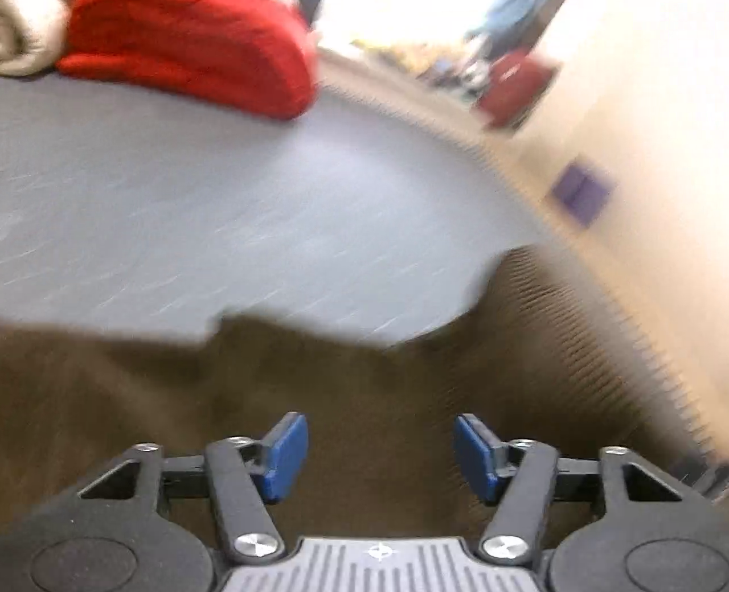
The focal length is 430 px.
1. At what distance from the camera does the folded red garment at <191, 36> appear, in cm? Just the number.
63
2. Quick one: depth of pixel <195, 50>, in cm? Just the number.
66
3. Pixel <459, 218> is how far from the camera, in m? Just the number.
0.89
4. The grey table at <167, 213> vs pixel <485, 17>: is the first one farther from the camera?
No
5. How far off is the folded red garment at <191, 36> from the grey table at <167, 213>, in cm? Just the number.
43
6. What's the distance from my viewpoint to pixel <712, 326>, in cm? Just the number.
109
